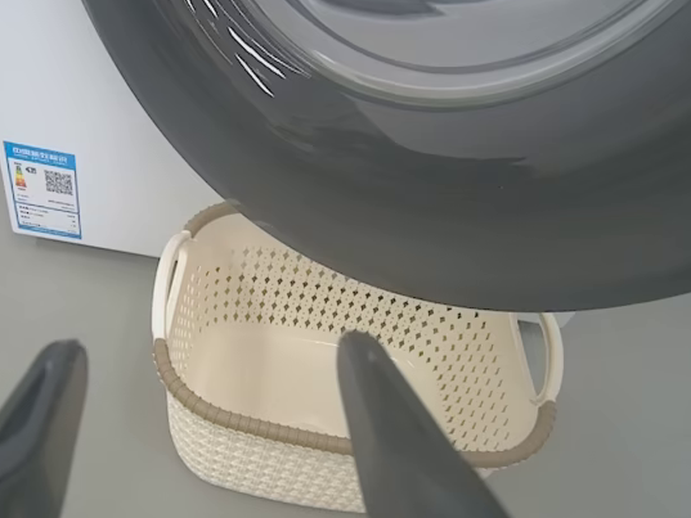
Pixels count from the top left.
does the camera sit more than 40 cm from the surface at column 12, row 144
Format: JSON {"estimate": true}
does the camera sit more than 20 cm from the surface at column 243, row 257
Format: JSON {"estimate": true}
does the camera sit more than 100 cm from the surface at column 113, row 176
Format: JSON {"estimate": false}
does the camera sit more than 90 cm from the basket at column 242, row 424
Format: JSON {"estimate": false}
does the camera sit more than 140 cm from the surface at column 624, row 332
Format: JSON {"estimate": false}
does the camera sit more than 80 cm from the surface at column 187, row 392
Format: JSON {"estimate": false}
